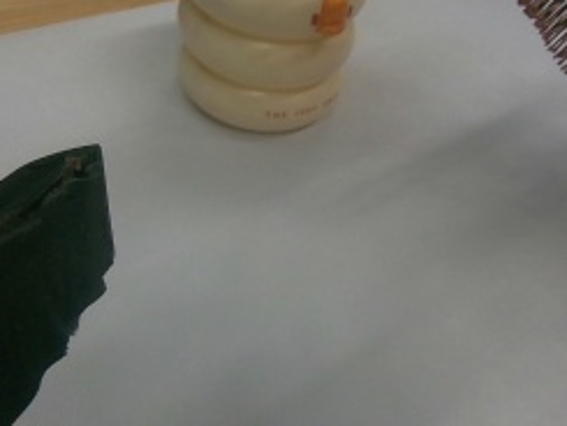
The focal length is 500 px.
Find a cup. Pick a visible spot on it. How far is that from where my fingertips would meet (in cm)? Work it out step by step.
Where the fingertips would meet: at (353, 182), depth ~ 11.4 cm
Cup: at (267, 15), depth ~ 24.0 cm
Forward = object depth - fingertip depth = 24.0 - 11.4 = 12.6 cm
Right of the fingertips ~ -3.0 cm
Down from the fingertips ~ -7.1 cm
Distance = sqrt(forward**2 + right**2 + down**2) = sqrt(12.6**2 + (-3.0)**2 + (-7.1)**2) = 14.8 cm
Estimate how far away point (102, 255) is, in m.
0.08
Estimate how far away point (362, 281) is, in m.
0.24
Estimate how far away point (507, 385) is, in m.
0.22
